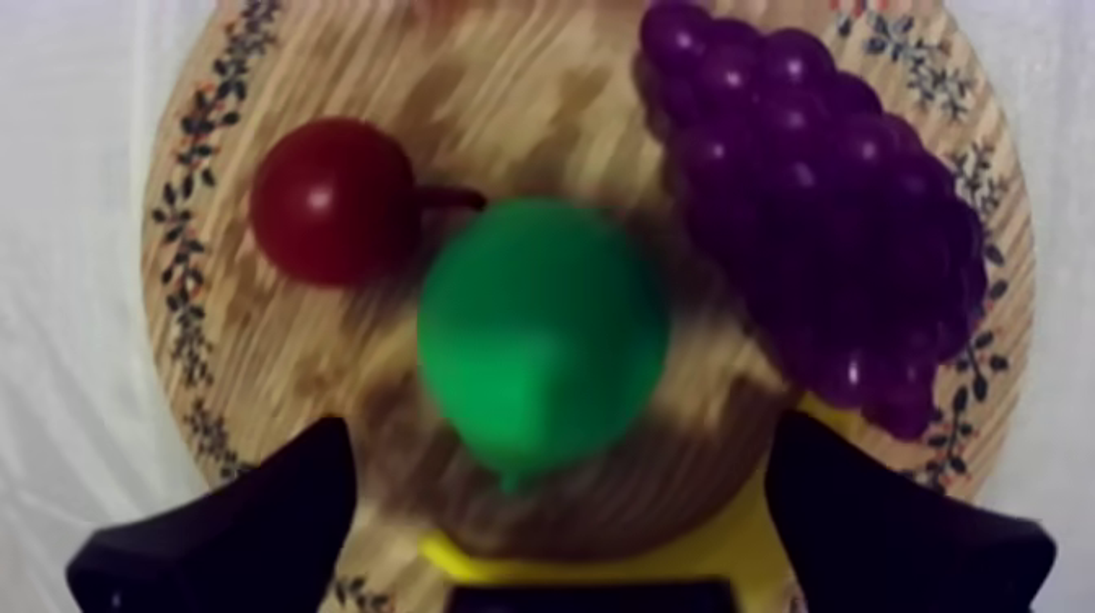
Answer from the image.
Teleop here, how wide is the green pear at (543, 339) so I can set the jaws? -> around 6.2 centimeters
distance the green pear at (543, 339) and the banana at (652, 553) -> around 11.6 centimeters
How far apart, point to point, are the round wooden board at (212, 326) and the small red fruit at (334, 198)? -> around 10.6 centimeters
